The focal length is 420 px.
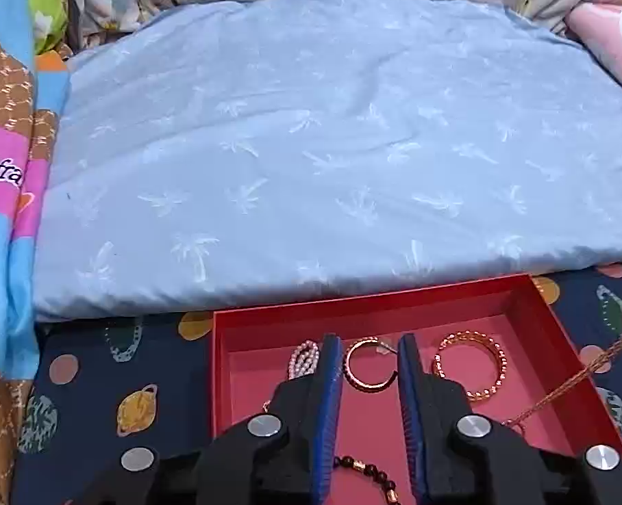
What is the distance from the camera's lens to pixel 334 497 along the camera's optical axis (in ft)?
0.761

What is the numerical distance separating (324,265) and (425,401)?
0.798ft

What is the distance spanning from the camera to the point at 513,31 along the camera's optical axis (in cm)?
84.9

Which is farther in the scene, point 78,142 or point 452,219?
point 78,142

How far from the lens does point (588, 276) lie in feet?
1.171

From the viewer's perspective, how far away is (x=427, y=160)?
0.433m

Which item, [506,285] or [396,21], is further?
[396,21]

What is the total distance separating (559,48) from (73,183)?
3.422 ft

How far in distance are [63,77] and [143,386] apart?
1.715 feet

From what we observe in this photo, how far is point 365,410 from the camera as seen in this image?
27.6cm

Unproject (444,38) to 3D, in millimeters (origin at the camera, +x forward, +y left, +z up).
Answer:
(756, -264, 442)

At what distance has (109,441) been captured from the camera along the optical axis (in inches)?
10.13

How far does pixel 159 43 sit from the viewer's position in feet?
2.313

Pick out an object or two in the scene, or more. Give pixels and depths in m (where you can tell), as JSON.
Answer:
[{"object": "gold beaded bangle", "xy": [470, 365]}, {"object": "gold hoop", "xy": [368, 365]}, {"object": "light blue pillow", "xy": [368, 161], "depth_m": 0.429}, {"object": "red tray", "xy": [238, 332], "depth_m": 0.296}, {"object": "dark bead bracelet", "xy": [381, 503]}]

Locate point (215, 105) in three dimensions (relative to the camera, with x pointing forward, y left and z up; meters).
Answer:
(0.520, 0.129, 0.191)

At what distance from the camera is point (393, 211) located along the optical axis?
373 millimetres

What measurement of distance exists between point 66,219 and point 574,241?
1.608 feet

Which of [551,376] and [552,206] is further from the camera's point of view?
[552,206]
